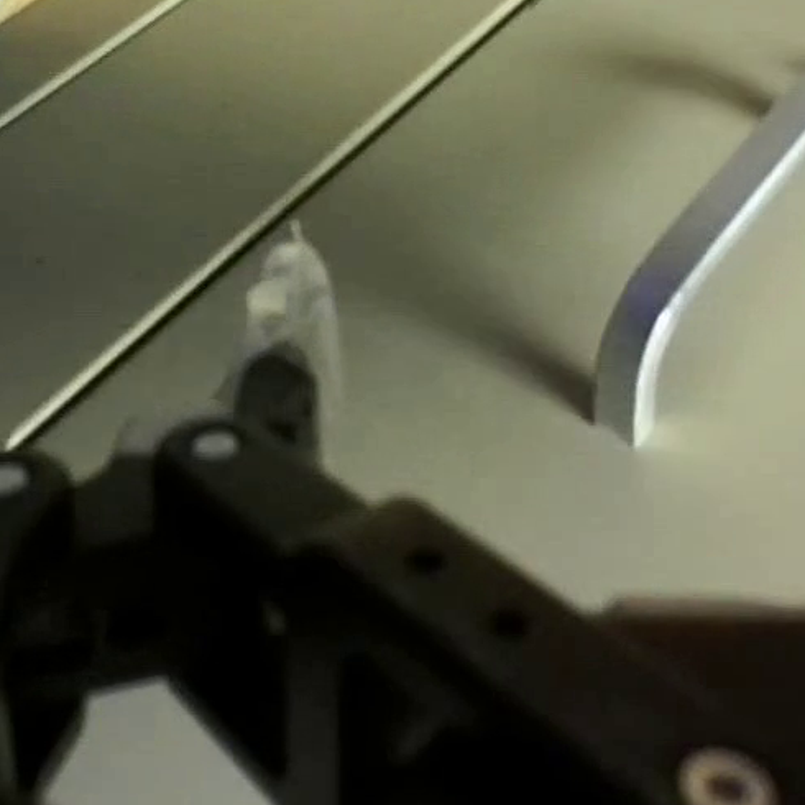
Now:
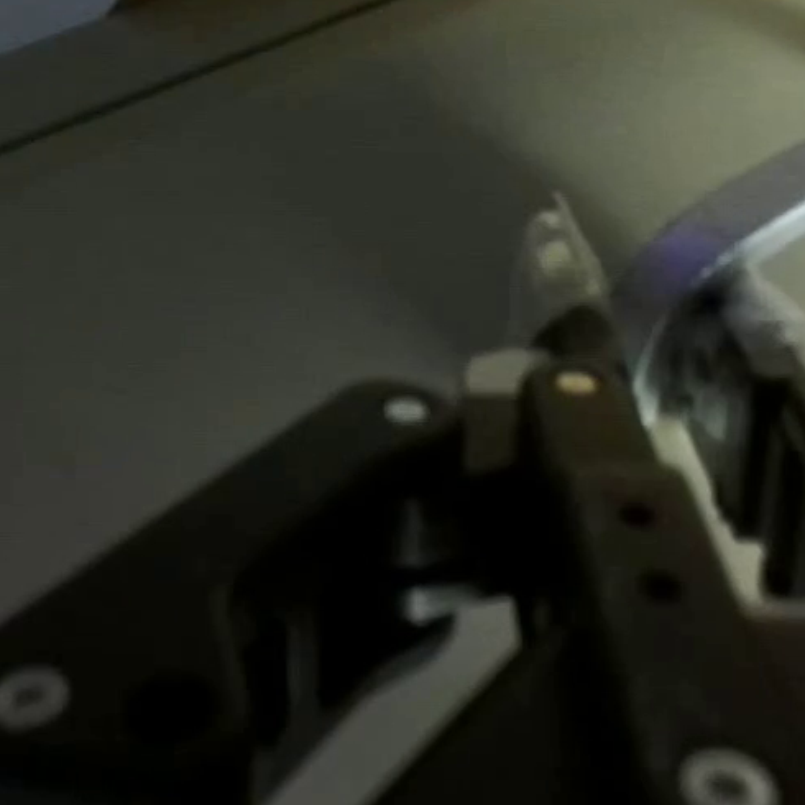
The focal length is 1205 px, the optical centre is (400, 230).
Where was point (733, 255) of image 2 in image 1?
moved
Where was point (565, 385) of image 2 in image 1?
on the gripper
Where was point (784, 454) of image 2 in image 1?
on the gripper
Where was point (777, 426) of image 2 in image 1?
on the gripper
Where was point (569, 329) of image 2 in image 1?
on the gripper
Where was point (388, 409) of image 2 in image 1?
on the gripper
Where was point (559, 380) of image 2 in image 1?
on the gripper
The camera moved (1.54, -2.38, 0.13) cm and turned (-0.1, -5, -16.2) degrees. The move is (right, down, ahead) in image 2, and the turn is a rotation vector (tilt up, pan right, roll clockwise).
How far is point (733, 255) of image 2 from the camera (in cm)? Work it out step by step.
Match in image 1: it moved, so can't triangulate
Depth by eye ≈ 15.8 cm
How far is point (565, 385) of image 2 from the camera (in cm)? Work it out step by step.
Match in image 1: it moves with the camera, so can't triangulate
Depth by eye ≈ 12.7 cm
